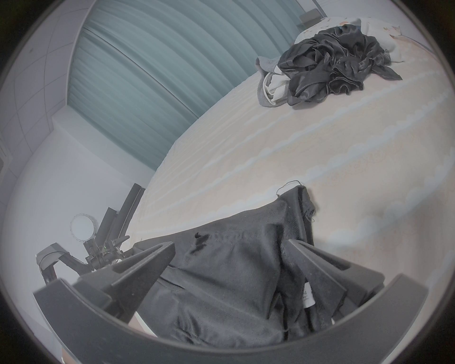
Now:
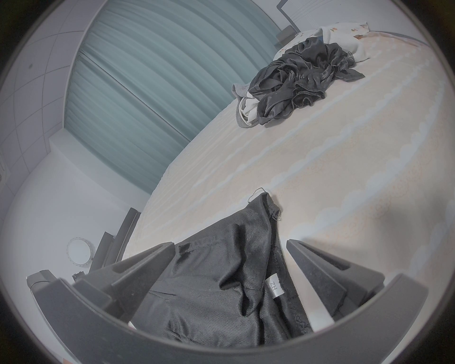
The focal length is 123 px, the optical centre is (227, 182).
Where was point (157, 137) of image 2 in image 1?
[164, 112]
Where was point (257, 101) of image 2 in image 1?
[287, 78]
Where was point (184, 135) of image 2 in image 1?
[193, 111]
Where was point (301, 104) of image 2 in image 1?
[337, 91]
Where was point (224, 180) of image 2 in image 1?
[244, 164]
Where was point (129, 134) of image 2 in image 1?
[134, 108]
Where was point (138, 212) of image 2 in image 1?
[142, 188]
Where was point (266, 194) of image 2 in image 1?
[302, 188]
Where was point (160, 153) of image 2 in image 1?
[166, 129]
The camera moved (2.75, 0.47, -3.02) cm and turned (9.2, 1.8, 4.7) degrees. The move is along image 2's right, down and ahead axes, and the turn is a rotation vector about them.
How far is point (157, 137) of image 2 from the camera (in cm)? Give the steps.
Same point in image 1: (164, 112)
Lens distortion: too large to triangulate
Estimated depth ≈ 153.8 cm
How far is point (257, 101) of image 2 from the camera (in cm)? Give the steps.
Same point in image 1: (287, 78)
Lens distortion: too large to triangulate
Estimated depth ≈ 25.3 cm
